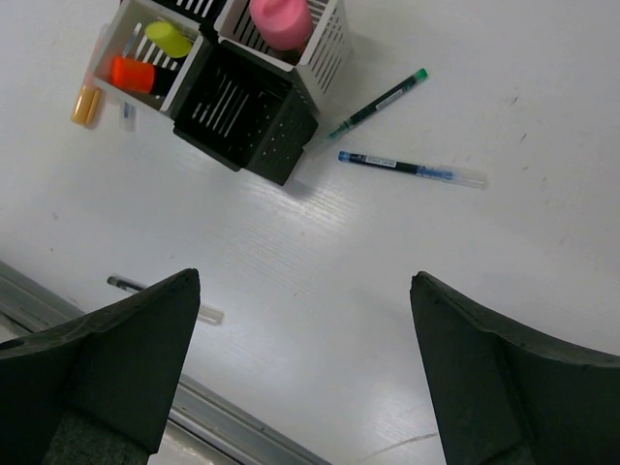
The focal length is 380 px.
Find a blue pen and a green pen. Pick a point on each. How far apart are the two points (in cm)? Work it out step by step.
Blue pen: at (461, 176), depth ≈ 36.5 cm
Green pen: at (412, 81), depth ≈ 37.1 cm
Offset in the image plane ≈ 10.5 cm
Depth offset = 37.1 - 36.5 = 0.6 cm
Distance = √(offset in the image plane² + depth offset²) = √(10.5² + 0.6²) = 10.5 cm
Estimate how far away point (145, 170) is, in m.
0.430
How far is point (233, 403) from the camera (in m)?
0.403
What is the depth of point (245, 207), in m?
0.406
